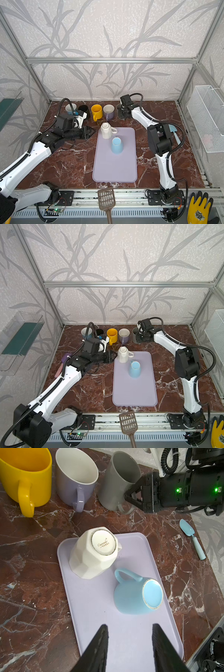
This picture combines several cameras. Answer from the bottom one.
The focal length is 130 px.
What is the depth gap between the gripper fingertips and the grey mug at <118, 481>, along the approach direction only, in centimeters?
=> 27.5cm
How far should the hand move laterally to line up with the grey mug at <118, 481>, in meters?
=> left 0.023m
